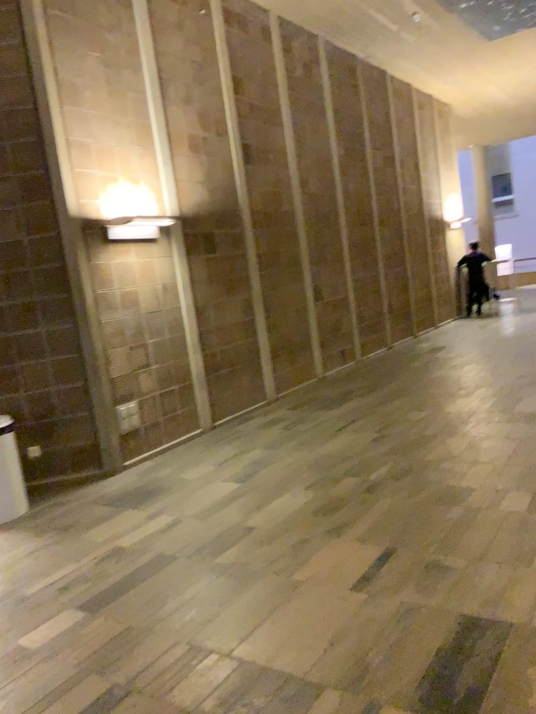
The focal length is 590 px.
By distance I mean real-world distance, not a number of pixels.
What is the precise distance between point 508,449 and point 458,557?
1.64 m

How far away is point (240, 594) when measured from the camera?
111 inches

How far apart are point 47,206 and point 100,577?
2999 mm

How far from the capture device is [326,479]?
13.8ft

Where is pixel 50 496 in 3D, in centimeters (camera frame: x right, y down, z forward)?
(-171, 116, 468)

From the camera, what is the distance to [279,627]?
250cm

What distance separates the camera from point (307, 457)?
4.78 meters

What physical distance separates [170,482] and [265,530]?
1327 millimetres

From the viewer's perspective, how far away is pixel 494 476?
12.4 feet

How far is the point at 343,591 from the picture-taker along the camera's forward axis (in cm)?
271

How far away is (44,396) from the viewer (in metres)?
4.80

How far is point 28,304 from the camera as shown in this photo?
474cm

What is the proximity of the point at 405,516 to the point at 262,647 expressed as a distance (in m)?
1.32

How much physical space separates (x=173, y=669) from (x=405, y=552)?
1.28m

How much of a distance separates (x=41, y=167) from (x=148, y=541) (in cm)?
306

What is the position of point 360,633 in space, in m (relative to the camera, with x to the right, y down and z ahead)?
(0.38, 1.14, 2.38)

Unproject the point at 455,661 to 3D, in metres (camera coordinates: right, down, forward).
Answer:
(0.68, 1.13, 2.14)

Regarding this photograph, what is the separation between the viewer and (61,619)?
9.25ft
